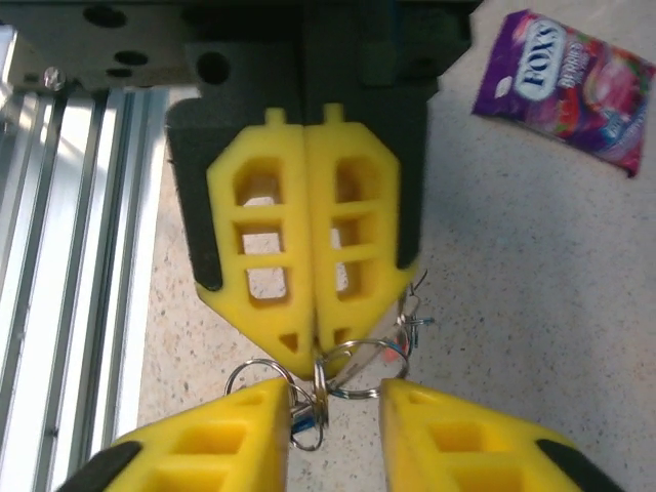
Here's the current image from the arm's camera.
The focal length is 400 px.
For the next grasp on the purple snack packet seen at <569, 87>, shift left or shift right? right
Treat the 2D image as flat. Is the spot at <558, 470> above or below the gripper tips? below
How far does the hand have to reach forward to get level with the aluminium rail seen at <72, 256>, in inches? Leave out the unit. 7.3
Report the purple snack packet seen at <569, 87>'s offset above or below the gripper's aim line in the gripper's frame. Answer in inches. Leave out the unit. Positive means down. -1.8
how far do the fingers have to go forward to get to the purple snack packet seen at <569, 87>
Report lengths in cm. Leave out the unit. 32.5
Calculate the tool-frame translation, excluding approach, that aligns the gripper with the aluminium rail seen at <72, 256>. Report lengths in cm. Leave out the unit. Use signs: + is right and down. (-18.8, 5.9)
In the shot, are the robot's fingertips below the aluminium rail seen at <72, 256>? yes
